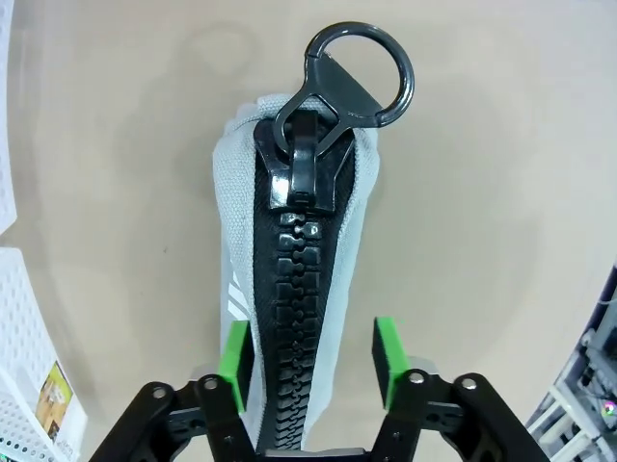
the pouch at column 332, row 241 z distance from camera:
11.3 centimeters
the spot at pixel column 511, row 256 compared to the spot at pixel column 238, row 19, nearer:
The spot at pixel column 238, row 19
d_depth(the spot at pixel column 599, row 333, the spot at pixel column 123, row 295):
122.1 centimeters
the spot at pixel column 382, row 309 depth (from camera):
23.0 centimeters
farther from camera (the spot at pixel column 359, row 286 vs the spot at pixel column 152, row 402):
The spot at pixel column 359, row 286
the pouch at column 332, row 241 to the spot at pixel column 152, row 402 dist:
7.6 centimeters
